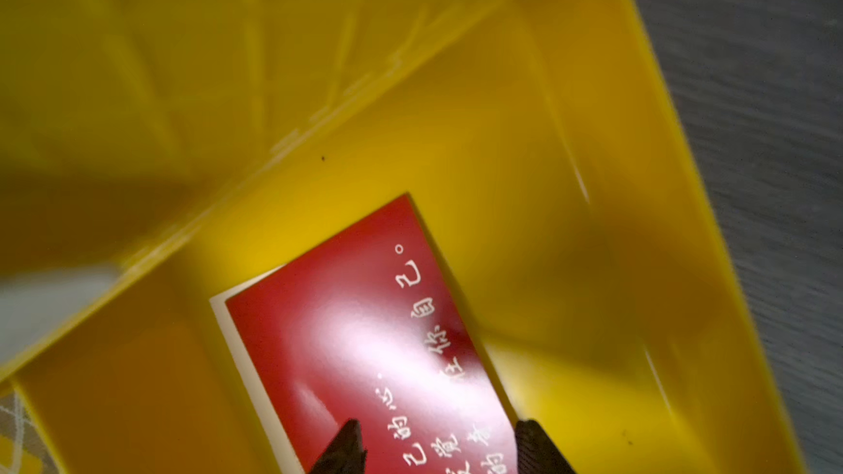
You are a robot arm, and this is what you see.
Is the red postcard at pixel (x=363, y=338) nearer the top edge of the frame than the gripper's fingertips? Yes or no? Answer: yes
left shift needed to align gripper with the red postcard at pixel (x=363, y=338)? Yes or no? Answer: yes
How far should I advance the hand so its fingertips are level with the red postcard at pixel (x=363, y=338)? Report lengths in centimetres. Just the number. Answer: 4.6
